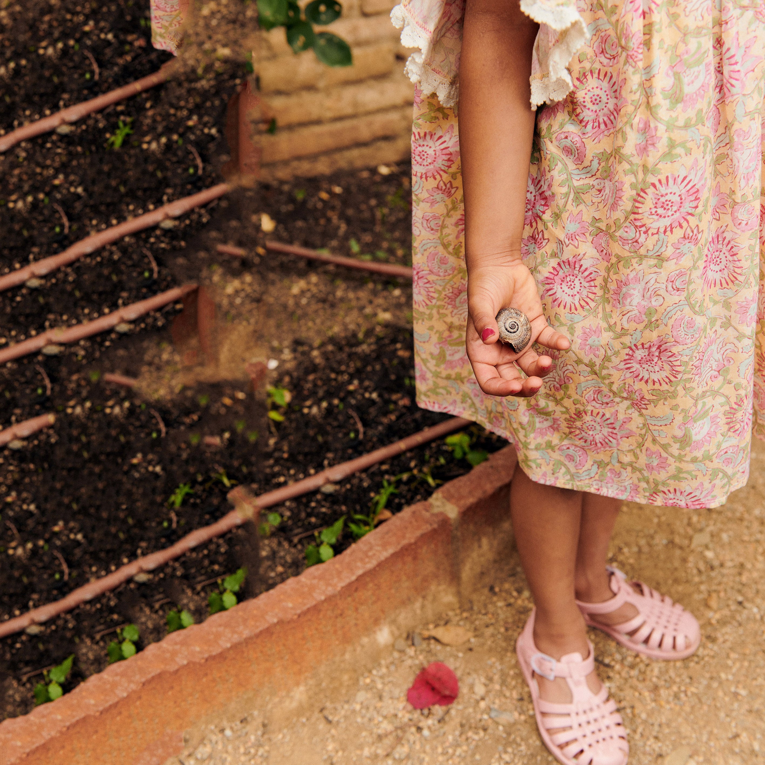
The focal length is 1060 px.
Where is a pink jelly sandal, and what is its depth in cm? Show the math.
Pixel: (648, 621)
Edge pixels: (576, 601), (697, 646)
Apparent size = √((697 − 576)² + (646 − 601)²) = 129 px
Real size ≈ 13.0 cm
Depth = focal length × real size / apparent size = 1060 × 13.0 / 129 = 106.8 cm
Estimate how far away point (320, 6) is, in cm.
127.3
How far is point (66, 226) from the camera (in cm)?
129.0
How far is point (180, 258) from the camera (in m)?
1.330
